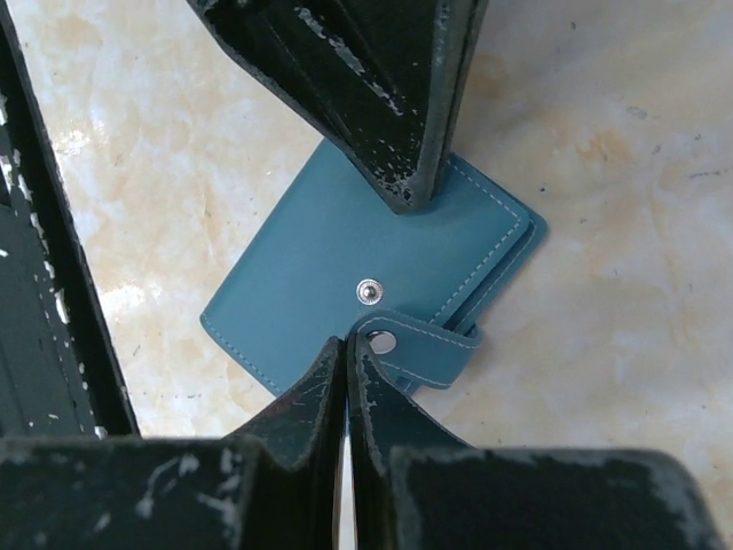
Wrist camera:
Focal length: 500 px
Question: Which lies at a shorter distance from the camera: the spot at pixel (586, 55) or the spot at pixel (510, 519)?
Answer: the spot at pixel (510, 519)

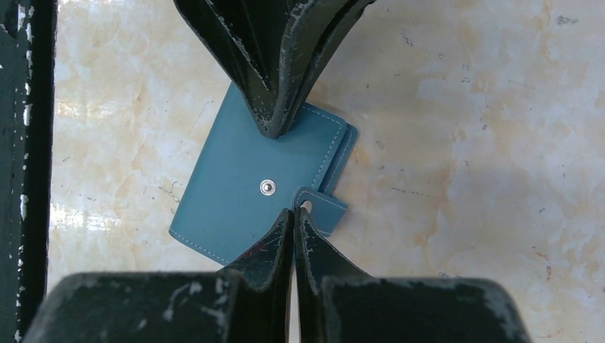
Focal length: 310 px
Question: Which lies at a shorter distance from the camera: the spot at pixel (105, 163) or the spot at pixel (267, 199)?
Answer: the spot at pixel (267, 199)

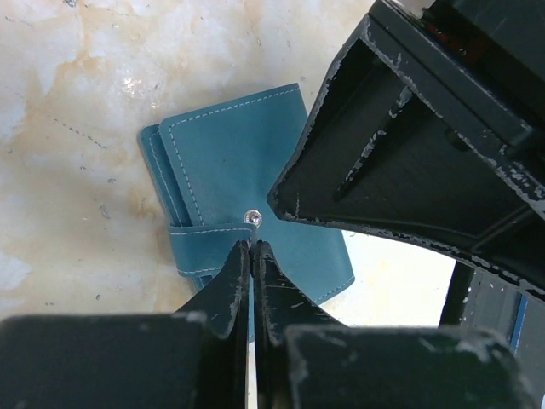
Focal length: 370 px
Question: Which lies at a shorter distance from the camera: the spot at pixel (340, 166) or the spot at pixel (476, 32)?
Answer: the spot at pixel (476, 32)

